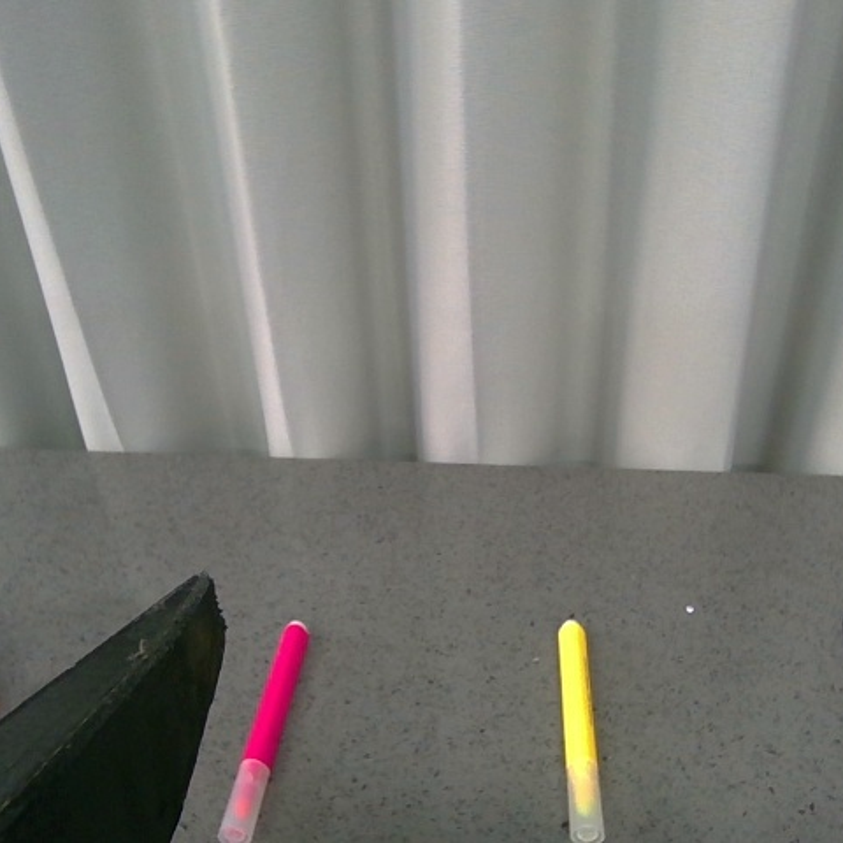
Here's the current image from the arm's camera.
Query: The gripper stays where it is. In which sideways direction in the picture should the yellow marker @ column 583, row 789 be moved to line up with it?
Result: left
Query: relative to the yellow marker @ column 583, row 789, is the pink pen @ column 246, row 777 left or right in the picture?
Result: left
